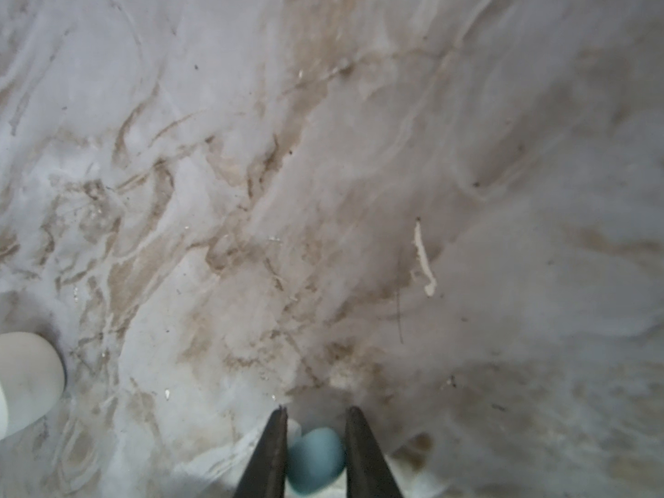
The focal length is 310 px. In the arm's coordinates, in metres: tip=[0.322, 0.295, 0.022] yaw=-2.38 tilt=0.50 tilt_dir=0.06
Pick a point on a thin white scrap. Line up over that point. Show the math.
Thin white scrap: at (419, 244)
Where the gripper would land: (318, 426)
Offset right in the picture: about 0.026 m
Offset up in the picture: about 0.055 m
Picture right, in the arm's axes = (cos(yaw), sin(yaw)) = (cos(-2.38), sin(-2.38)) = (-0.724, -0.690)
Picture up, in the arm's axes = (-sin(yaw), cos(yaw)) = (0.690, -0.724)
Move = offset right * picture right + offset up * picture up = 0.026 * (-0.724, -0.690) + 0.055 * (0.690, -0.724) = (0.019, -0.058) m
Target = tip + move = (0.322, 0.295) + (0.019, -0.058) = (0.341, 0.237) m
Distance to move = sqrt(0.019^2 + (-0.058)^2) = 0.061 m
Lined up before the move (within 0.02 m)? 0.061 >= 0.02, so no
